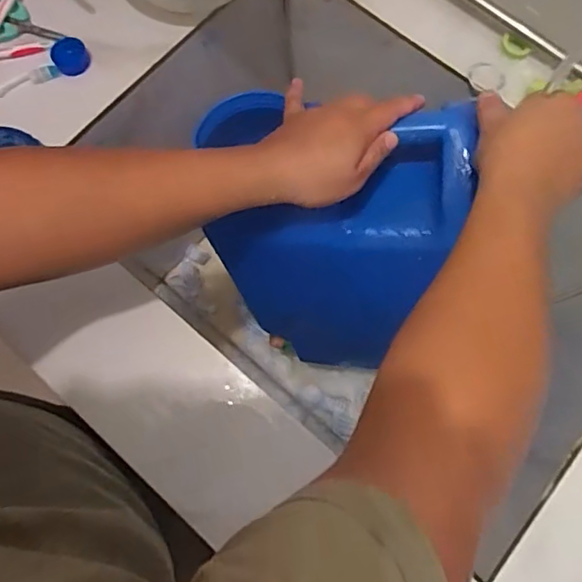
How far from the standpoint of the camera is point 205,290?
0.979 meters

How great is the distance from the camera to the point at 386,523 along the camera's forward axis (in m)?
0.242

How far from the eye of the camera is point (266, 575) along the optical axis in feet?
0.723

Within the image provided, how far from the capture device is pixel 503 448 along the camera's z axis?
0.837 ft

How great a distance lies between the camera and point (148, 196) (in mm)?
381

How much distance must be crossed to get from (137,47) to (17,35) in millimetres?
143

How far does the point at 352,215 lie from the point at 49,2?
469mm

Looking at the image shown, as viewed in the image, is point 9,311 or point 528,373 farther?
point 9,311

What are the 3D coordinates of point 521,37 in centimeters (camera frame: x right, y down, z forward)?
(26.2, -28.9, 59.6)

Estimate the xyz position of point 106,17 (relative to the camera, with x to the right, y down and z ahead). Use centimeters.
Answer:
(-22.4, -33.2, 63.0)

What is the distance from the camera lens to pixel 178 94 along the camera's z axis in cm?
67.7

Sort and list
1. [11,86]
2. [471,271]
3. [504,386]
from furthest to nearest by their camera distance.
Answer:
[11,86] > [471,271] > [504,386]

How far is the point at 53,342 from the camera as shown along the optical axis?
530mm

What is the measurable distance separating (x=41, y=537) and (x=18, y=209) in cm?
20.1

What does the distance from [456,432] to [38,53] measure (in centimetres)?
60.5

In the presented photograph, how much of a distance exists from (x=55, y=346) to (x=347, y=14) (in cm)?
50.8

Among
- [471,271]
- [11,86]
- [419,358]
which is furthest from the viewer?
[11,86]

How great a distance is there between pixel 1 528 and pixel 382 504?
0.720 feet

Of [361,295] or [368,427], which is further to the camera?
[361,295]

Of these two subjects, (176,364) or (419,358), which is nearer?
(419,358)

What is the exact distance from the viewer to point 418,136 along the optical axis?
47.2 cm

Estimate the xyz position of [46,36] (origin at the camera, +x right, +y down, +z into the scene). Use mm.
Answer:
(-287, -299, 611)

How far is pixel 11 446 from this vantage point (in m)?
0.400
